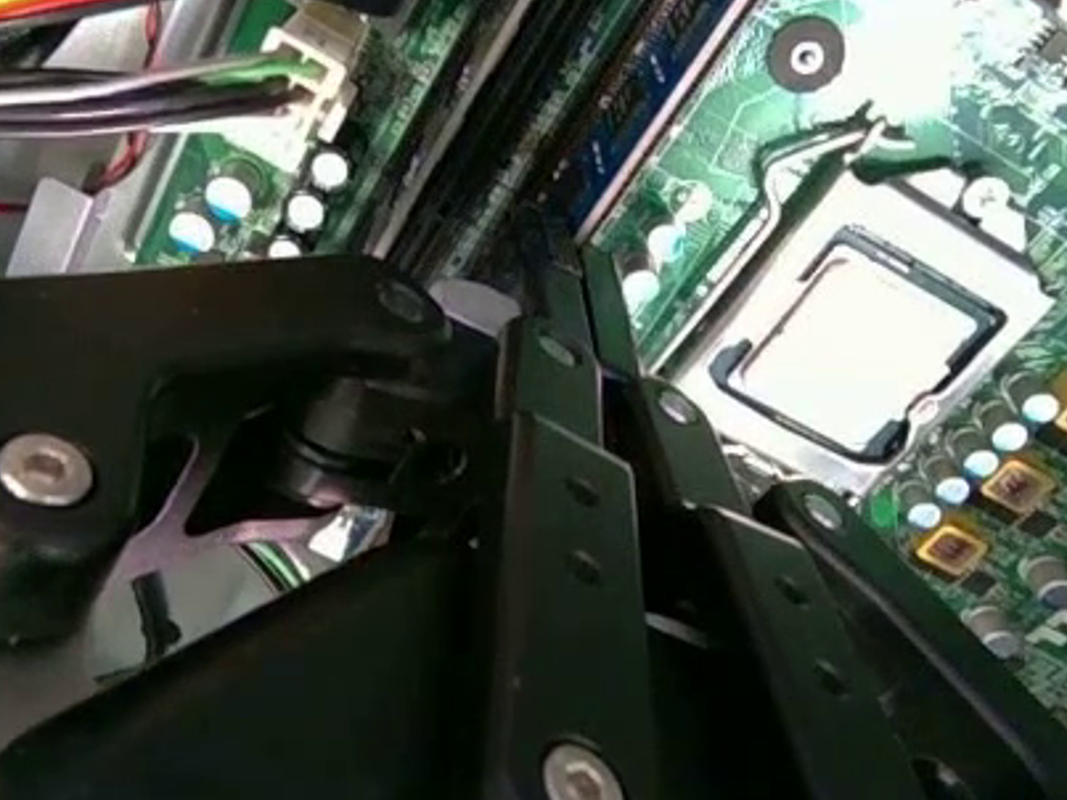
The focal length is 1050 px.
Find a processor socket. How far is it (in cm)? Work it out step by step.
Pixel: (877, 303)
Edges: (742, 441), (975, 192)
Size in pixels = sqrt((975 - 742)^2 + (441 - 192)^2) = 341 px
Physical size ≈ 5.9 cm
Depth = focal length * physical size / size in pixels = 1050 * 5.9 / 341 = 18.2 cm
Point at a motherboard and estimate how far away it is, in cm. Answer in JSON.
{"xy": [917, 94], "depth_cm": 16.5}
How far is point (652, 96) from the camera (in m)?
0.163
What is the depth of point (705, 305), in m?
0.184
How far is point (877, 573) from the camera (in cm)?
11.5
